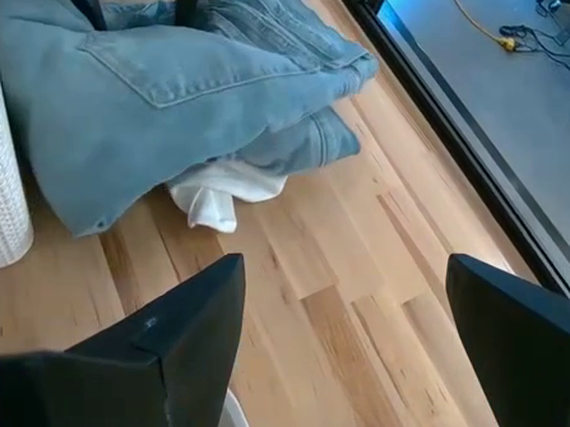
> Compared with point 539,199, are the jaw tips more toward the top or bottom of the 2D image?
bottom
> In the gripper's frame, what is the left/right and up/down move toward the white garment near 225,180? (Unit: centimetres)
9 centimetres to the left, then 5 centimetres down
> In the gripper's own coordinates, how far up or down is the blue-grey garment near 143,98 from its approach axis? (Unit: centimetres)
2 centimetres up
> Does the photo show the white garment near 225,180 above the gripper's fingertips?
yes
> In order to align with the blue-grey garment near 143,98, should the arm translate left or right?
left
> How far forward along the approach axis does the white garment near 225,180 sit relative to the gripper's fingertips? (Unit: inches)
9 inches
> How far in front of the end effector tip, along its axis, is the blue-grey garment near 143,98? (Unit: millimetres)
183 millimetres
